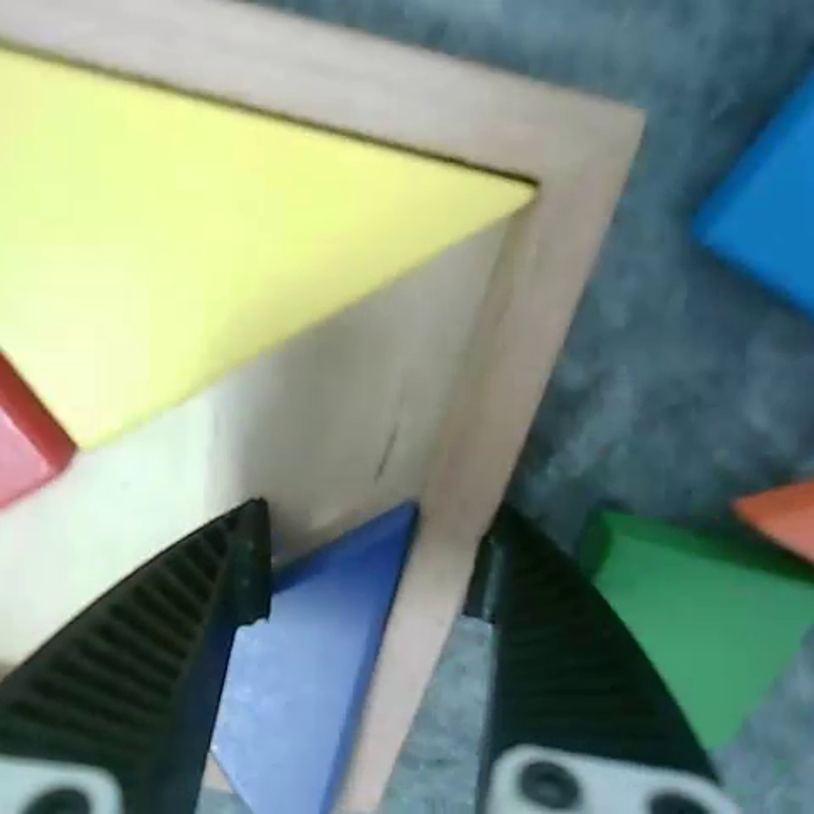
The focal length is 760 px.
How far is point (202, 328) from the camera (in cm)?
10.0
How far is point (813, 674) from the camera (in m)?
0.13
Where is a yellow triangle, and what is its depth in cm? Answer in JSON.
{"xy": [136, 236], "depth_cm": 9.6}
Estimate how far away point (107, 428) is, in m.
0.11
